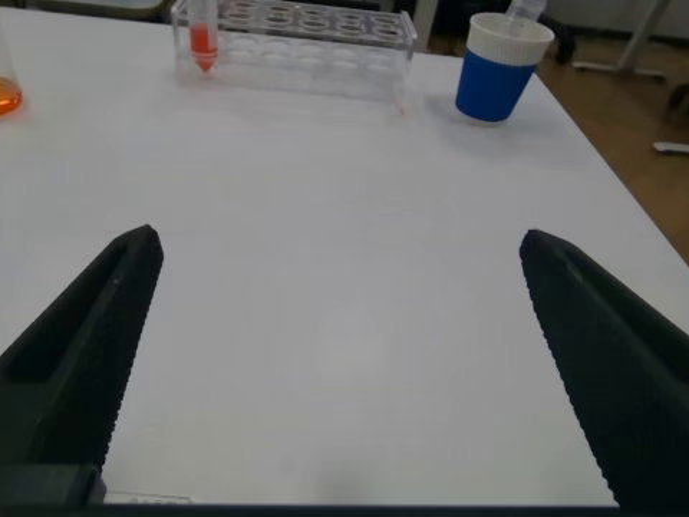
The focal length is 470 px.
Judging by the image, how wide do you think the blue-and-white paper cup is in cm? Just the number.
6.4

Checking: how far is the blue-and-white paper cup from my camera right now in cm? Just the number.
43.1

